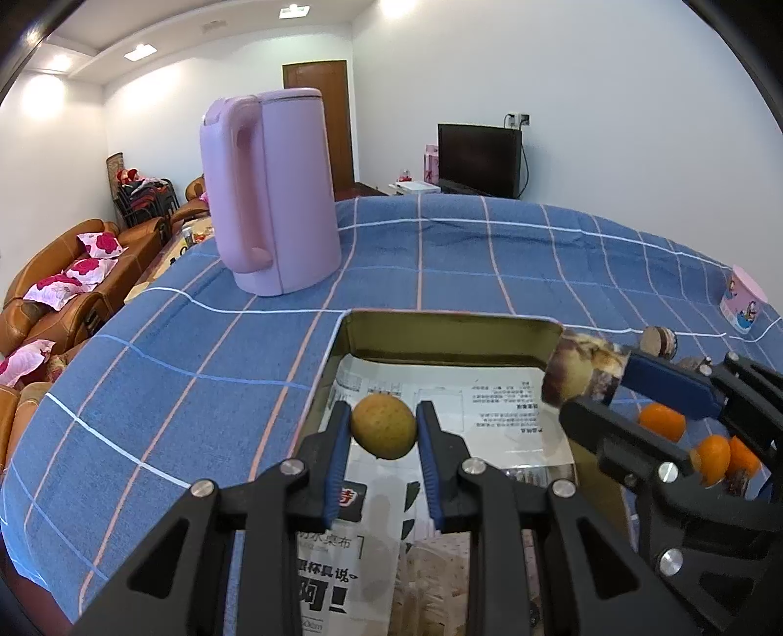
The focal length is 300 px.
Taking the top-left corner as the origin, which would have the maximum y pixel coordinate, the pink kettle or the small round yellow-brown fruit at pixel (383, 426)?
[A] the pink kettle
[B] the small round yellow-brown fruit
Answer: [B] the small round yellow-brown fruit
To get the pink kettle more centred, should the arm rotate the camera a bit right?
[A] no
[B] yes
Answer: [A] no
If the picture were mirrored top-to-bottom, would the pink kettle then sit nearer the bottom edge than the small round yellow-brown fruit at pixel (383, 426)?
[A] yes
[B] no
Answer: [A] yes
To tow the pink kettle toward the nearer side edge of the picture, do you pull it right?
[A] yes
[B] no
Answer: [B] no
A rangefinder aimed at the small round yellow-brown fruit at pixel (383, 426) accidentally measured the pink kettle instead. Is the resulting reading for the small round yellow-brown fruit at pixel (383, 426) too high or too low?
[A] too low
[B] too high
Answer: [B] too high
